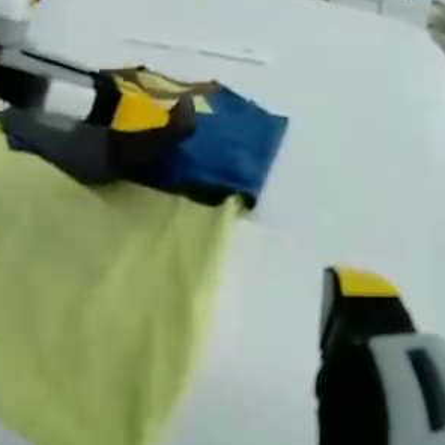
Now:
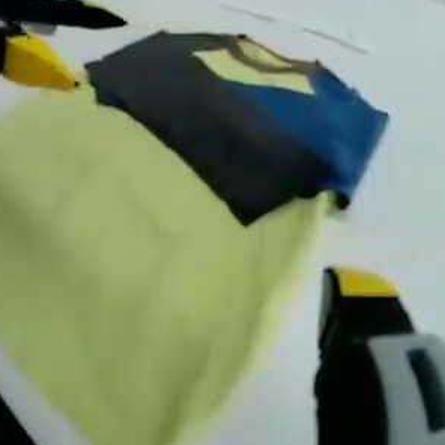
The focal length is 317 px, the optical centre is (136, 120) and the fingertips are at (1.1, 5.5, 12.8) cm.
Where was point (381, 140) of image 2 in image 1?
[281, 142]
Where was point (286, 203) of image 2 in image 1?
[196, 213]
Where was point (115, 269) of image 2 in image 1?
[50, 299]
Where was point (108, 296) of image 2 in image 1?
[48, 323]
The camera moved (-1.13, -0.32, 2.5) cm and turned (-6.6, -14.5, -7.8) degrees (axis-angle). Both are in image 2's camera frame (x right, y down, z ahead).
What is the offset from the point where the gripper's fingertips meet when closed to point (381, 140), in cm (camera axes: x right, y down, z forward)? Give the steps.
Match in image 1: (281, 142)
Lens distortion: too large to triangulate
Estimated depth ≈ 25.1 cm
Right of the camera ≈ 24.8 cm
Down from the camera ≈ 2.1 cm
Offset = (right, down, depth) − fingertips = (24.8, 2.1, 25.1) − (1.1, 5.5, 12.8) = (23.7, -3.4, 12.3) cm
Between the fingers? no
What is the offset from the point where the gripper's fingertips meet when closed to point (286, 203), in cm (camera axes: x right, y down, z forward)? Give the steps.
Match in image 1: (196, 213)
Lens distortion: too large to triangulate
Estimated depth ≈ 21.6 cm
Right of the camera ≈ 11.4 cm
Down from the camera ≈ 6.4 cm
Offset = (right, down, depth) − fingertips = (11.4, 6.4, 21.6) − (1.1, 5.5, 12.8) = (10.3, 0.9, 8.8) cm
Between the fingers? no
